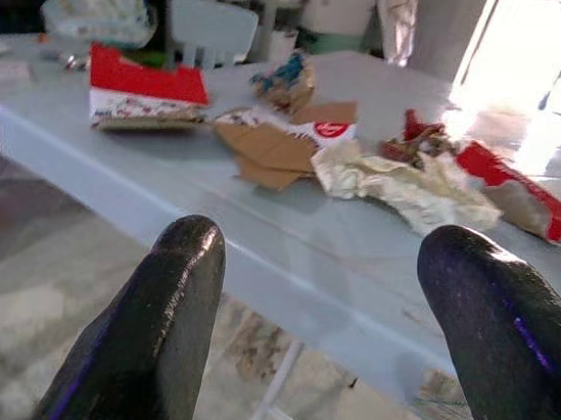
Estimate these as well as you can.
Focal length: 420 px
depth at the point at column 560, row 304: 6.7 centimeters
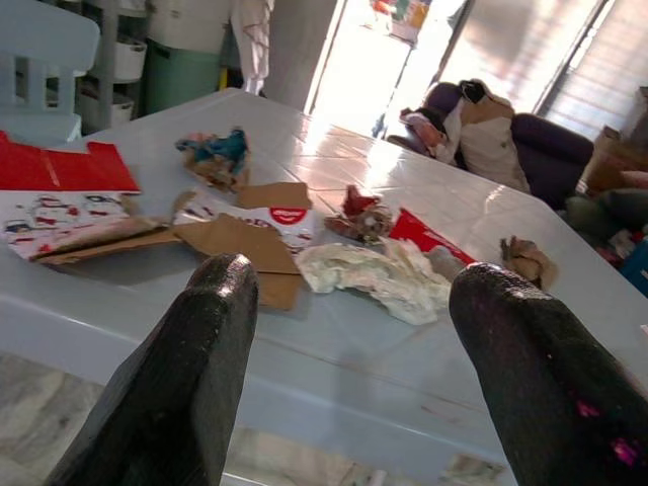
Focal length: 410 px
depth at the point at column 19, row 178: 30.1 centimeters
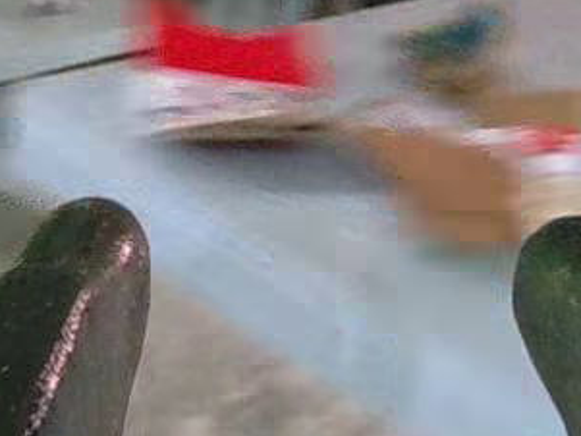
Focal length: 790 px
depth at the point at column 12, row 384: 6.3 centimeters
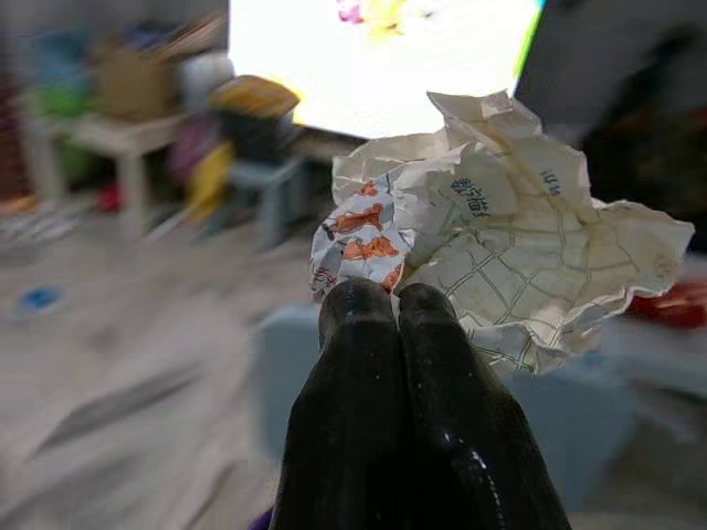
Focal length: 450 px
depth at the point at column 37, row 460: 89.4 centimeters
